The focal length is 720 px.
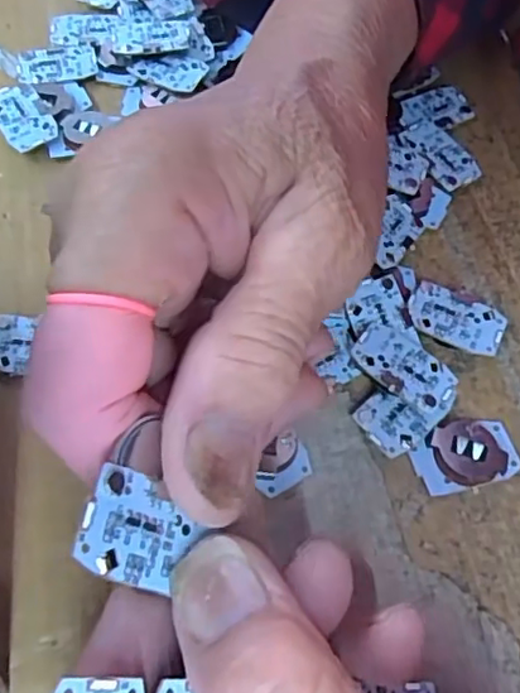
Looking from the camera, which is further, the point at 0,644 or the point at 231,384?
the point at 0,644

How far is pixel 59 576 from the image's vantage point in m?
0.193

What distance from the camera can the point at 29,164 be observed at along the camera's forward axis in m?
0.247

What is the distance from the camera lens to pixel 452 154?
256 mm

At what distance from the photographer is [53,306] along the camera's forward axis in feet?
0.433

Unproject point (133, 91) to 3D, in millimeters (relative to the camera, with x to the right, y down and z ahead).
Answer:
(-48, -97, 263)

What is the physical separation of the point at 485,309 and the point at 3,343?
0.148m

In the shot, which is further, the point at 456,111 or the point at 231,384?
the point at 456,111

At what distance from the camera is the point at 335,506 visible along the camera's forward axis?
20.5 cm

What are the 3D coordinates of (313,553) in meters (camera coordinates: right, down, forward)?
(0.011, 0.040, 0.149)

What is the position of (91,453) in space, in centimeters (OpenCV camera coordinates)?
(-3.1, 1.9, 13.4)

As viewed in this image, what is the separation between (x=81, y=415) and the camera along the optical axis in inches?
5.16

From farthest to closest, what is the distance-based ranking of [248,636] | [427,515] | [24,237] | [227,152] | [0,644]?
[24,237], [427,515], [0,644], [227,152], [248,636]

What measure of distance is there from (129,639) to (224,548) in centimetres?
2.2

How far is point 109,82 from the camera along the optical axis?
265 millimetres

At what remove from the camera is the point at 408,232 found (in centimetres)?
23.7

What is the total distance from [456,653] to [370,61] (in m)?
0.154

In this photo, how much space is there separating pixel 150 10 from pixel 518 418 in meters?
0.201

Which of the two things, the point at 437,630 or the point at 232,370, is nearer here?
the point at 232,370

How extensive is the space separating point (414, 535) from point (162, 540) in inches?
3.60

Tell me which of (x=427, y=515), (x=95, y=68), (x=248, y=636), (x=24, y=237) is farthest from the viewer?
(x=95, y=68)

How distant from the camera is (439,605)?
0.196 m

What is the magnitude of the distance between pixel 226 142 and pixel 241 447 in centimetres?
6.1
